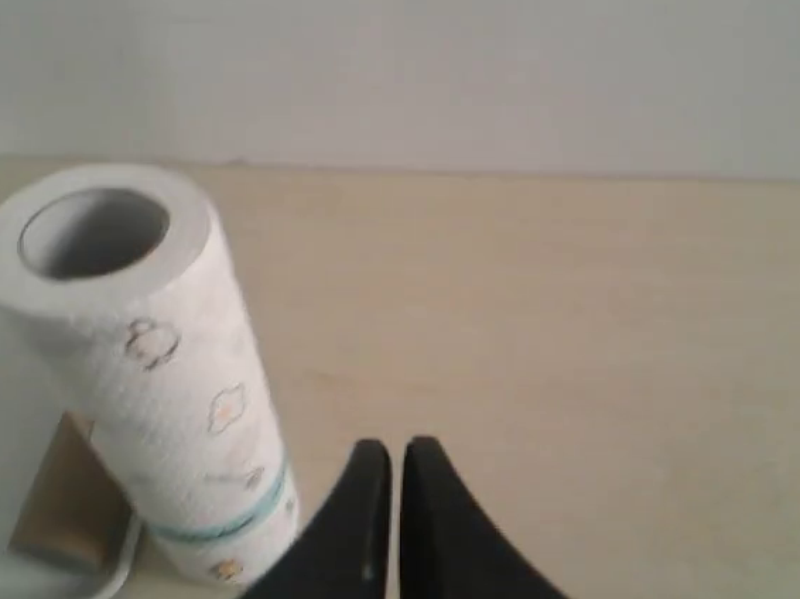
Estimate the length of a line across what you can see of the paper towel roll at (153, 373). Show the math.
Real size ≈ 7.2 cm
Edge pixels: (87, 419), (245, 311)
Size in pixels = √((245 − 87)² + (419 − 311)²) = 191 px
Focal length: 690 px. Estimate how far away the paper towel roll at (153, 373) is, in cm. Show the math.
Distance from the camera = focal length × real size ÷ size in pixels = 690 × 7.2 ÷ 191 = 26.0 cm
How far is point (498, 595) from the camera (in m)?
0.072
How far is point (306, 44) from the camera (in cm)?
56.4
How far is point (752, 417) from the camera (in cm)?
47.2
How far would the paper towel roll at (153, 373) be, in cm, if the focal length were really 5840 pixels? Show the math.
Distance from the camera = focal length × real size ÷ size in pixels = 5840 × 7.2 ÷ 191 = 220.1 cm
